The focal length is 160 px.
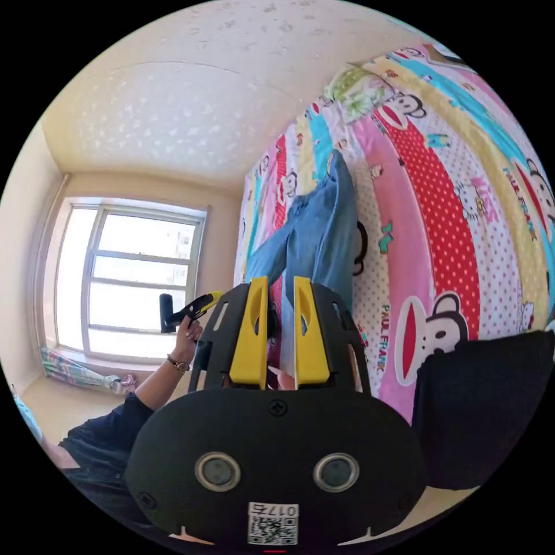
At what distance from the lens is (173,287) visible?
1844mm

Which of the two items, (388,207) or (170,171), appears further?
(170,171)

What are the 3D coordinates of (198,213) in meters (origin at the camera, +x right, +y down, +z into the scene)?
(-1.056, -0.926, 1.875)

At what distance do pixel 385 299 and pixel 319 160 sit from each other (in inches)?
28.60

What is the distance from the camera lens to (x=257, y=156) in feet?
4.472

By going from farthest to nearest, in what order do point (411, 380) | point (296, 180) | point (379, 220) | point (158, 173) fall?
1. point (158, 173)
2. point (296, 180)
3. point (379, 220)
4. point (411, 380)

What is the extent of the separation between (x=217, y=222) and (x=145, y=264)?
110.5 cm

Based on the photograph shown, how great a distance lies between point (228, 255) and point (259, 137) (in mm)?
1353

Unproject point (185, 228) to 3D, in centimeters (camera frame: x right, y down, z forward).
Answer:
(-129.6, -78.0, 197.7)

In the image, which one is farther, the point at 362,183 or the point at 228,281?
the point at 228,281

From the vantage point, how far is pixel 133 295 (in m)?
1.589

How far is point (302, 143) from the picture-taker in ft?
2.639

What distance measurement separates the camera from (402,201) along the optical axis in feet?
1.155

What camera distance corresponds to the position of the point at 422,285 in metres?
0.310

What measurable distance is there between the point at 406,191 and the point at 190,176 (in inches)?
87.59

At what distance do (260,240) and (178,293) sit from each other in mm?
1469

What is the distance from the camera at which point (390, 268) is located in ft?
1.288

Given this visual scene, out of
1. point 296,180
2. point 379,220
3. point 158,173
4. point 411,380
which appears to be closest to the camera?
point 411,380

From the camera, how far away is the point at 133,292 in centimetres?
158.9

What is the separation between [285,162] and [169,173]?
64.31 inches

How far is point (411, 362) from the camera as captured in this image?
305 mm

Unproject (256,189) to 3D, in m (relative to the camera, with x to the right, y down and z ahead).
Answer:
(-0.201, -0.849, 1.319)

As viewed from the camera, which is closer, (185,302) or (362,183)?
(362,183)
